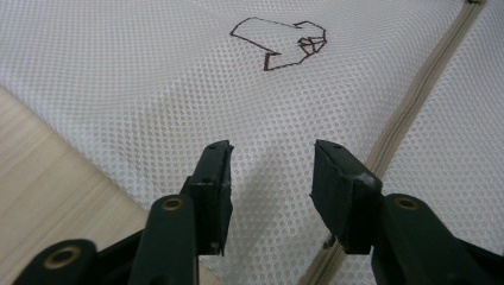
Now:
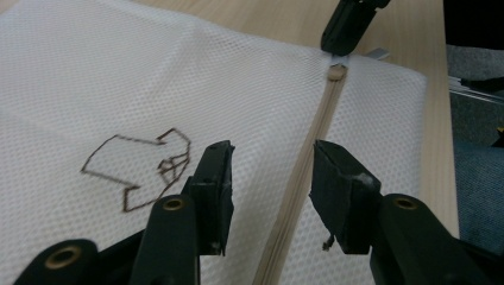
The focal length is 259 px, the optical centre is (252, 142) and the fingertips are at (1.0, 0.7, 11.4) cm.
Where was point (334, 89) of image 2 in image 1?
[470, 12]
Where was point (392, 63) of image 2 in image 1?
out of view
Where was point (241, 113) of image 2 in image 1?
[371, 19]
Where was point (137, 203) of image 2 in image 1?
[278, 64]
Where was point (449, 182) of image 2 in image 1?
out of view
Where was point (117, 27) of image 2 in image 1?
out of view
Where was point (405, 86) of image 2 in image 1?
out of view
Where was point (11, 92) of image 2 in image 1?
out of view
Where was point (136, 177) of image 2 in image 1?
[277, 46]
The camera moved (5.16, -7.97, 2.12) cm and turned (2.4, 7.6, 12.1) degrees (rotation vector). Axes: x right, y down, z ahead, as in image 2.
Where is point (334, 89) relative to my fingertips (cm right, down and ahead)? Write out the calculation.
In image 1: (470, 12)
Lens distortion: small
With the camera's turn undone = (470, 12) rotated by (-2.4, -7.6, -12.1) degrees = (387, 1)
Disparity in y = 1 - 89 = -88 px
Pixels from centre = 1 - 142 = -141 px
Depth = (focal length · move down - pixels from centre · move ahead) / disparity = (259 · (-7.97) - (-141) · 2.12) / (-88) = (-2064.23 - (-298.92)) / (-88) = -1765.31 / (-88) = 20.1 cm
Right of the camera = (x - centre x) · depth / focal length = (334 - 252) · 20.1 / 259 = 6.4 cm
Down from the camera = (y - centre y) · depth / focal length = (89 - 142) · 20.1 / 259 = -4.1 cm
Offset = (right, down, depth) - fingertips = (6.4, -4.1, 20.1) - (1.0, 0.7, 11.4) = (5.4, -4.8, 8.7) cm
If I closed now, would that point be between the fingertips? no
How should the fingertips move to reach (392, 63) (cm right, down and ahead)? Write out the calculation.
In image 1: out of view, so can't triangulate
Depth by eye ≈ 22.7 cm
Right of the camera ≈ 12.5 cm
Down from the camera ≈ -7.0 cm
Offset = (right, down, depth) - fingertips = (12.5, -7.0, 22.7) - (1.0, 0.7, 11.4) = (11.5, -7.7, 11.3) cm
If I closed now, would that point be between the fingertips? no
